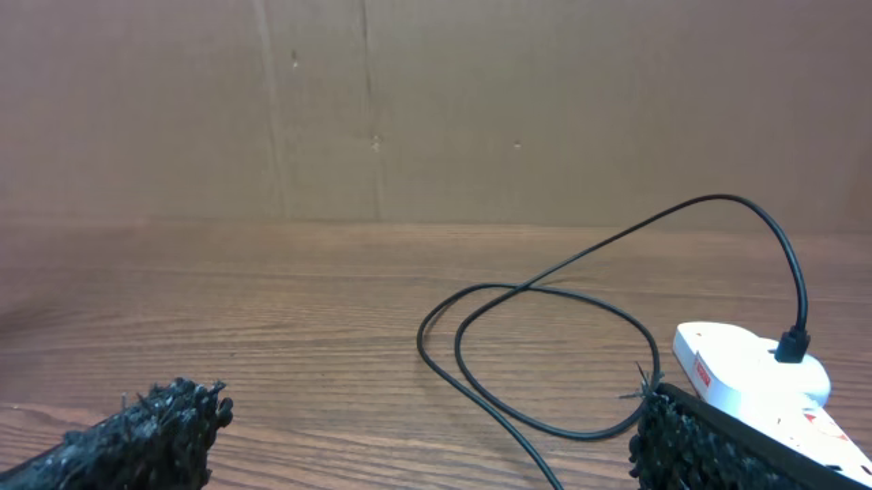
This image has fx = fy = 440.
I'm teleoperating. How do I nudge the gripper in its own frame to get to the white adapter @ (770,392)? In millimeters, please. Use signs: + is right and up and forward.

205, -122, 134

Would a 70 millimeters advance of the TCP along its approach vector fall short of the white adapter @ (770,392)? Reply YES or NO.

YES

